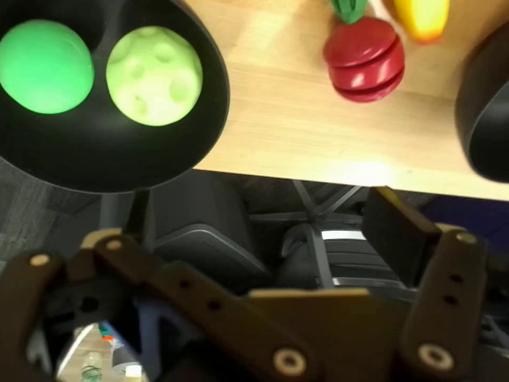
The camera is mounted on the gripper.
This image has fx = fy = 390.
The real width of the pale green dimpled ball at pixel x=153, y=70 is roughly 6.2 cm.
